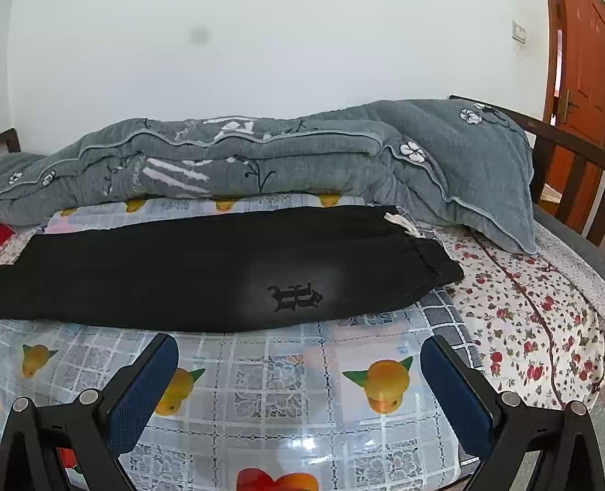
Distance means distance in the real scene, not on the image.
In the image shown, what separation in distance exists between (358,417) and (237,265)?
0.275m

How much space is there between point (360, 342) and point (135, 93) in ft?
3.315

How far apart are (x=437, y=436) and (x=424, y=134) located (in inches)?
25.89

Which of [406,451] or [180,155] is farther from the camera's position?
[180,155]

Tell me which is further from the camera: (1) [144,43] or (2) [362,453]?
(1) [144,43]

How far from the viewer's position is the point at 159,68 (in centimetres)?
72.8

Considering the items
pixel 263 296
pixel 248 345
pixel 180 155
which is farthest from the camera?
pixel 180 155

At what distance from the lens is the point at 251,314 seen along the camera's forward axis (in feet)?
1.155

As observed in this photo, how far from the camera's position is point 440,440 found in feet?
0.752

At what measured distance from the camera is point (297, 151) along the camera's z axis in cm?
59.9

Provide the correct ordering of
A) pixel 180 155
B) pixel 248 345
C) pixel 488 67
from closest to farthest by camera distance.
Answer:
pixel 248 345 → pixel 180 155 → pixel 488 67

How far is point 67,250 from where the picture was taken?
1.555 ft

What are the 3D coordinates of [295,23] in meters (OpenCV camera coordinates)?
(-0.019, -0.700, 0.699)

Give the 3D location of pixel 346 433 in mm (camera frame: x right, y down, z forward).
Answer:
(46, 193, 245)

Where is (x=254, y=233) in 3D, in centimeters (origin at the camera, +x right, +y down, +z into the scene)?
(-9.0, -2.3, 53.2)

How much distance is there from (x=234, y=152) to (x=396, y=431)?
23.81 inches

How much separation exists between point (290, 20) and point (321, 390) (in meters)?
0.961

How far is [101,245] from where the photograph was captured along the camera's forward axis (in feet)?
1.588

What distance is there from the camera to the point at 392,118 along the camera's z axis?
709 mm

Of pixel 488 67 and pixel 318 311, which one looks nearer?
pixel 318 311

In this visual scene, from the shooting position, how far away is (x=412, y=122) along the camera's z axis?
66.9 cm

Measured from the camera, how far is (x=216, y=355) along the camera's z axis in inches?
12.31

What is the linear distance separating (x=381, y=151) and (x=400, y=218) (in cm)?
19.5
